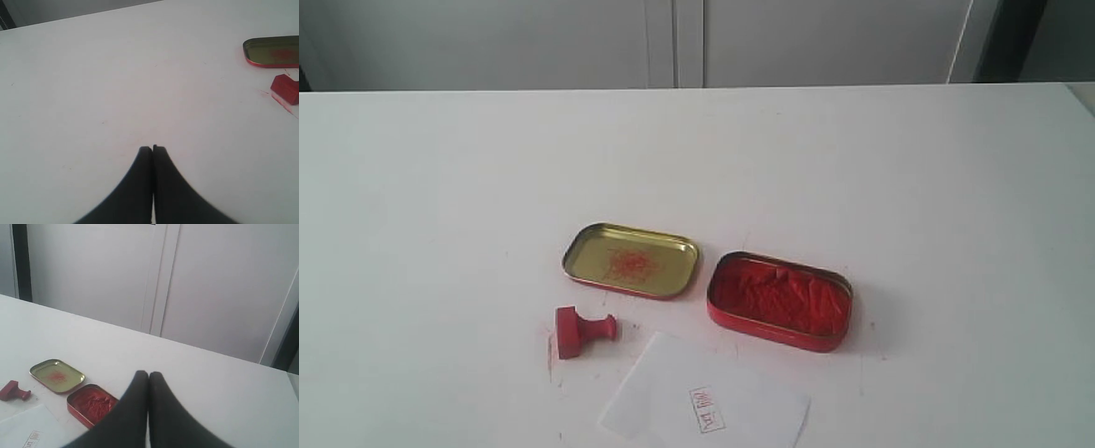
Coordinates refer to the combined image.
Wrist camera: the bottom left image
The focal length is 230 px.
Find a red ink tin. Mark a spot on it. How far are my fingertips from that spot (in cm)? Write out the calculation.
Where the fingertips would meet: at (148, 386), depth ~ 12.0 cm
Red ink tin: at (91, 403), depth ~ 49.7 cm
Forward = object depth - fingertip depth = 49.7 - 12.0 = 37.7 cm
Right of the fingertips ~ -12.2 cm
Down from the fingertips ~ 13.7 cm
Distance = sqrt(forward**2 + right**2 + down**2) = sqrt(37.7**2 + (-12.2)**2 + 13.7**2) = 41.9 cm
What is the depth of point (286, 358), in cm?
89.5
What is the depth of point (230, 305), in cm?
92.7
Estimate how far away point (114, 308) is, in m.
1.107
